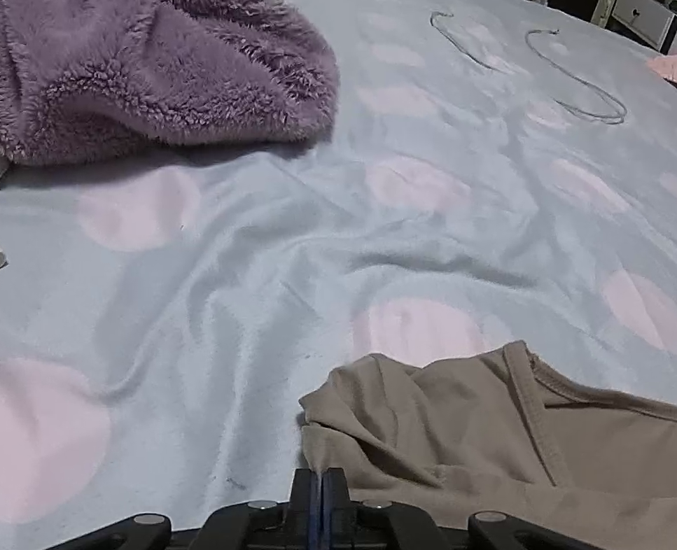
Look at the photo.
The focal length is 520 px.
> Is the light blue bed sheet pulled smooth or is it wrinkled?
The light blue bed sheet is wrinkled.
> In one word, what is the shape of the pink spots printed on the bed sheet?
Round
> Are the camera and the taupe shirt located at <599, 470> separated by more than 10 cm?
Yes
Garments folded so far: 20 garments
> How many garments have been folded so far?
20 garments
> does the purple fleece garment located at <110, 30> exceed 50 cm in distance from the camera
No
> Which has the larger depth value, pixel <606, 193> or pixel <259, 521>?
Pixel <606, 193>
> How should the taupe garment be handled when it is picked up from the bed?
Pinch a fold of the fabric firmly and lift it slowly so that the sheet beneath is not caught as well.
